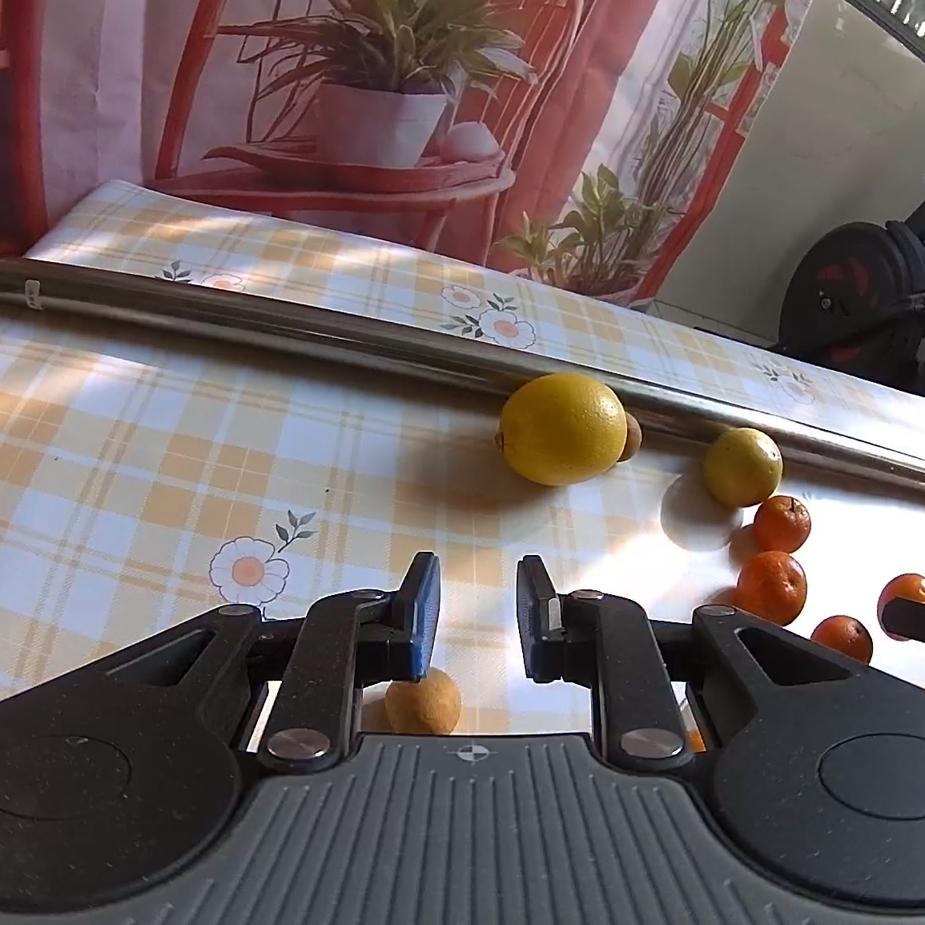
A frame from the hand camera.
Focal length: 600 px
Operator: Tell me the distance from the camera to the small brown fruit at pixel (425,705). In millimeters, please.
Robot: 182 mm
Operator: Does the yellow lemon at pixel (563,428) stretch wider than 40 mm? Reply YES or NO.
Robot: YES
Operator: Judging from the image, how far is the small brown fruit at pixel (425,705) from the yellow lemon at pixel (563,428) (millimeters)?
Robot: 136 mm
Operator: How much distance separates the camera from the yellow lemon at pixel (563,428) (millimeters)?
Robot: 266 mm
